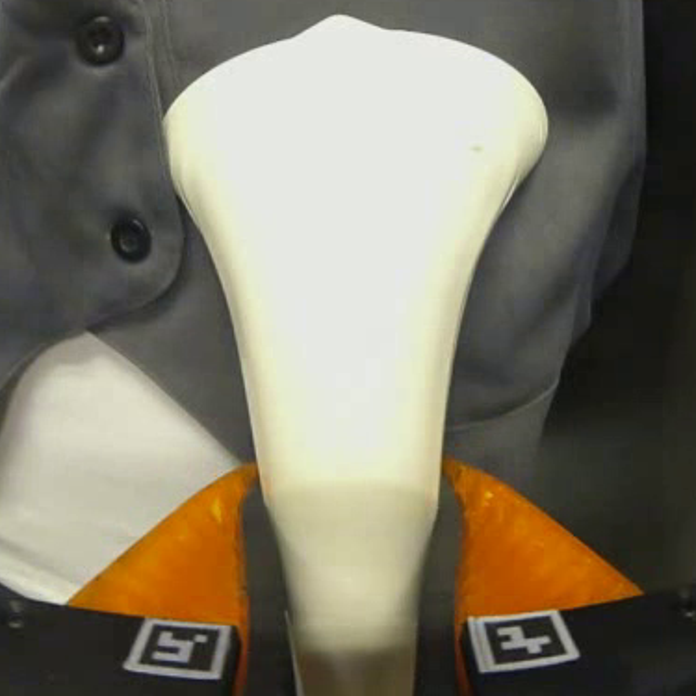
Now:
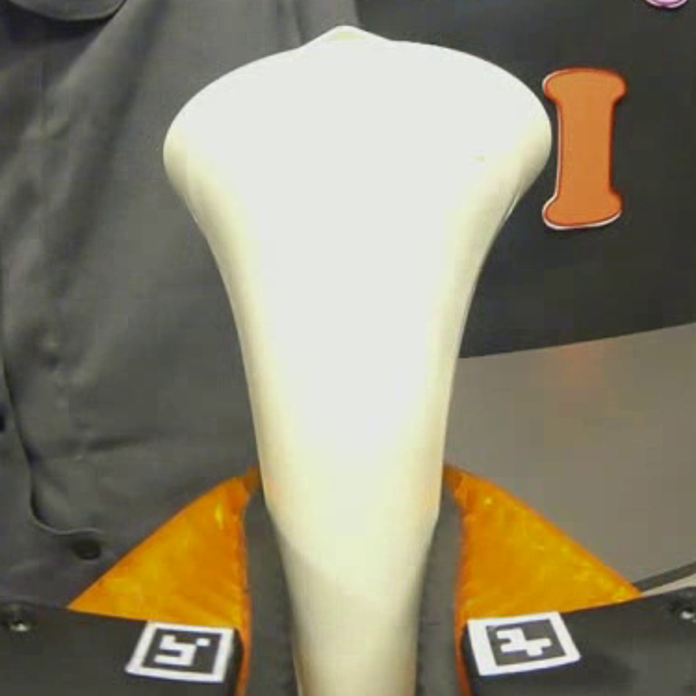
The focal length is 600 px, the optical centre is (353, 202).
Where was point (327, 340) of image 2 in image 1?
moved
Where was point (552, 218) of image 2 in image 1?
out of view
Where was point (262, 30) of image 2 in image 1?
out of view
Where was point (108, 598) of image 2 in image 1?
on the gripper
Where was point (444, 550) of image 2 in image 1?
on the gripper
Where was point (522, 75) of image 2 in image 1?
out of view
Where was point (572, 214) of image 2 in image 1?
out of view
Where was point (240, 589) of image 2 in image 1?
on the gripper
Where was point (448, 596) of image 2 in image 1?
on the gripper
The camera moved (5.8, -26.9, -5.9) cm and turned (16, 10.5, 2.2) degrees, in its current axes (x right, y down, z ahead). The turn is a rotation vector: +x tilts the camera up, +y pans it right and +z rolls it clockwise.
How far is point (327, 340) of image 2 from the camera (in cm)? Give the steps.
In image 1: it moved, so can't triangulate
Depth ≈ 11.8 cm
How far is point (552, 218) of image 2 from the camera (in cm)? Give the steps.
In image 1: out of view, so can't triangulate
Depth ≈ 101.5 cm
